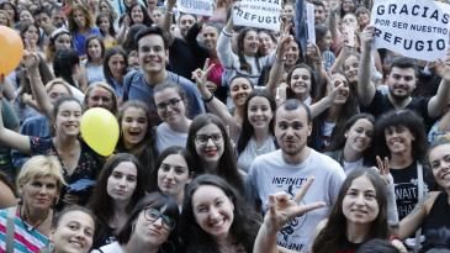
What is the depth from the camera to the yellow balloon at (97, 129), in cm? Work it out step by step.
Opposite edges: (100, 107), (100, 156)
Actual size across the view: about 32.5 cm
Size in the image = 156 - 107 = 49 px
Focal length: about 560 px
Depth = focal length * actual size / size in the image = 560 * 32.5 / 49 = 371.4 cm
